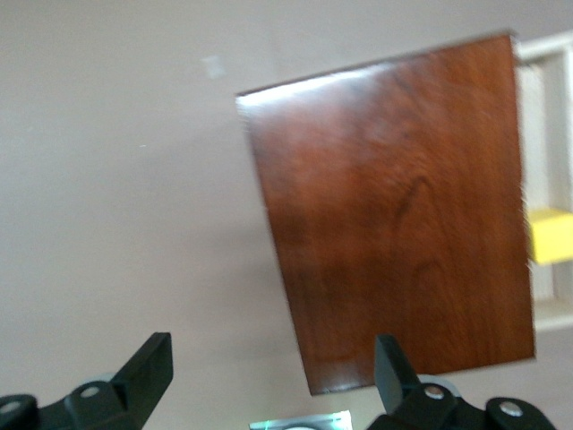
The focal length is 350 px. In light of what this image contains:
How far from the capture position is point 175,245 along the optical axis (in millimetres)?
585

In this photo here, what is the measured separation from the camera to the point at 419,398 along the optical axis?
103mm

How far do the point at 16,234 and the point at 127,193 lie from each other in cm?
21.6

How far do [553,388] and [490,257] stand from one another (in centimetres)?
45.9

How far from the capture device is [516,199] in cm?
34.1

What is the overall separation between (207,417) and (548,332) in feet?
2.092

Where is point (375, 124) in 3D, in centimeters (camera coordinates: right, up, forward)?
(8.2, 8.9, 32.8)

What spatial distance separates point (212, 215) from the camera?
0.571 metres

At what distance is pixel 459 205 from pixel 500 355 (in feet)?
0.596

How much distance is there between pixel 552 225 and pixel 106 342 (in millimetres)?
715

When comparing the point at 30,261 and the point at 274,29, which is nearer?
the point at 274,29

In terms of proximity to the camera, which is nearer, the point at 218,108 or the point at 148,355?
the point at 148,355

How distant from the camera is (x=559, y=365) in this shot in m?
0.608

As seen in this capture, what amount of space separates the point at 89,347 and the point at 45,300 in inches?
4.54

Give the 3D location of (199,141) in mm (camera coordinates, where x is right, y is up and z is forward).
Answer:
(-141, 122, 544)

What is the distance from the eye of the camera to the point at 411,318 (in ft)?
1.230

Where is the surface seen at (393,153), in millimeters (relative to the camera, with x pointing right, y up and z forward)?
(100, 63, 334)

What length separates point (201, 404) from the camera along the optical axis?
2.160ft

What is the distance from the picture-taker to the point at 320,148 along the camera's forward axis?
0.335 m

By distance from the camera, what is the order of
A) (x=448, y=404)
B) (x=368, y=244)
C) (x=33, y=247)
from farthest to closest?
(x=33, y=247) → (x=368, y=244) → (x=448, y=404)

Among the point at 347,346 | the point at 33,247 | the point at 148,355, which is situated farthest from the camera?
the point at 33,247

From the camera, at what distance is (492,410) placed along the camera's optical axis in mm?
95
